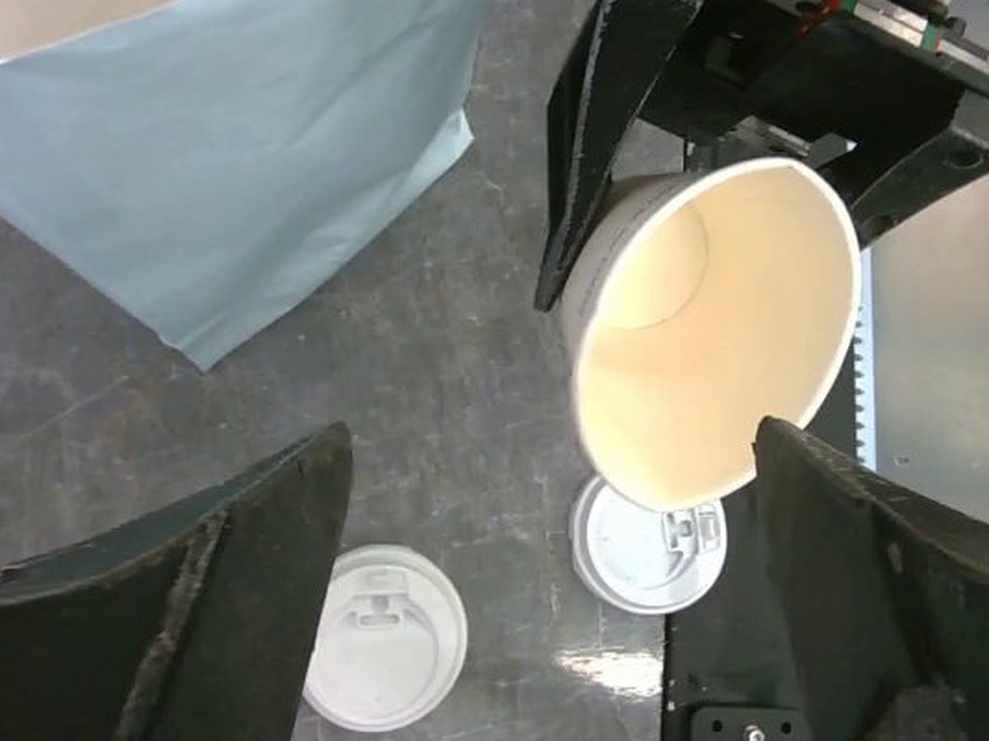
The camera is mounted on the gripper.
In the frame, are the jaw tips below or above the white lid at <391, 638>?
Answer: above
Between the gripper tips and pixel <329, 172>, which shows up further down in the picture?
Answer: the gripper tips
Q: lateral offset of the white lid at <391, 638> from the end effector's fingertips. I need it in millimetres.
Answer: 84 mm left
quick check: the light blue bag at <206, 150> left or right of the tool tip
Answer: left
